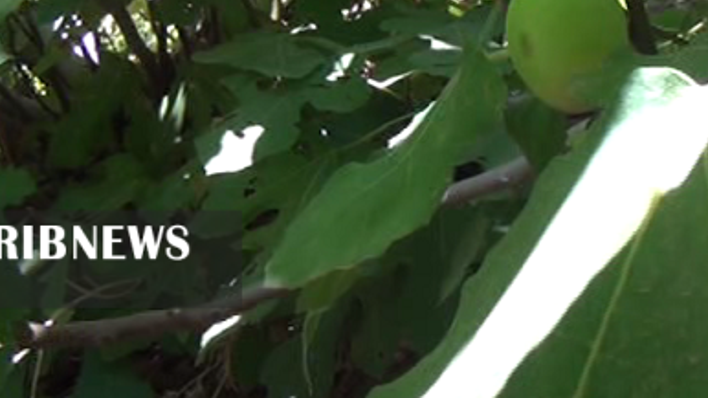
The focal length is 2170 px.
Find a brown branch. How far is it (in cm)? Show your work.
Pixel: (237, 299)
Opposite edges: (21, 347), (531, 175)
Size in pixels = √((531 - 21)² + (347 - 175)²) = 538 px
Actual size ≈ 21.3 cm
Distance = focal length × actual size / size in pixels = 2170 × 21.3 / 538 = 85.9 cm
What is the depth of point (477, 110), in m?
0.606
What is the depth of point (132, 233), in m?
1.031
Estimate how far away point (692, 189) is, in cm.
47.5
